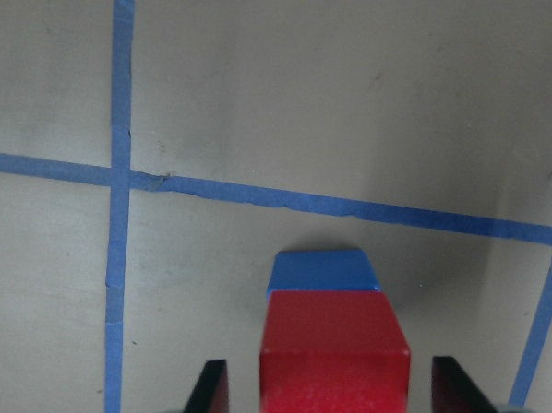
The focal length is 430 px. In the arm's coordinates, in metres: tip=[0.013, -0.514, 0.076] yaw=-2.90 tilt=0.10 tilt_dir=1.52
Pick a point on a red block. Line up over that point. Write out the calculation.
Red block: at (336, 369)
Spot straight below the gripper: (328, 378)
Offset right in the image: about 0.002 m
Offset up in the image: about 0.015 m
Image right, in the arm's axes = (cos(yaw), sin(yaw)) = (cos(-2.90), sin(-2.90)) = (-0.971, -0.239)
Image up, in the arm's axes = (-sin(yaw), cos(yaw)) = (0.239, -0.971)
Move = offset right * image right + offset up * image up = 0.002 * (-0.971, -0.239) + 0.015 * (0.239, -0.971) = (0.002, -0.015) m
New position = tip + move = (0.013, -0.514) + (0.002, -0.015) = (0.015, -0.529) m
Length of the move = sqrt(0.002^2 + (-0.015)^2) = 0.015 m
Already lined up (within 0.02 m)? 0.015 < 0.02, so yes
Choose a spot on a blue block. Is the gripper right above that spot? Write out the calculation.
Blue block: at (322, 272)
Spot straight below the gripper: (328, 378)
Offset right in the image: about -0.001 m
Offset up in the image: about 0.027 m
Image right, in the arm's axes = (cos(yaw), sin(yaw)) = (cos(-2.90), sin(-2.90)) = (-0.971, -0.239)
Image up, in the arm's axes = (-sin(yaw), cos(yaw)) = (0.239, -0.971)
Move = offset right * image right + offset up * image up = -0.001 * (-0.971, -0.239) + 0.027 * (0.239, -0.971) = (0.007, -0.026) m
New position = tip + move = (0.013, -0.514) + (0.007, -0.026) = (0.020, -0.540) m
Length of the move = sqrt(0.007^2 + (-0.026)^2) = 0.027 m
Lined up (within 0.02 m)? 0.027 >= 0.02, so no
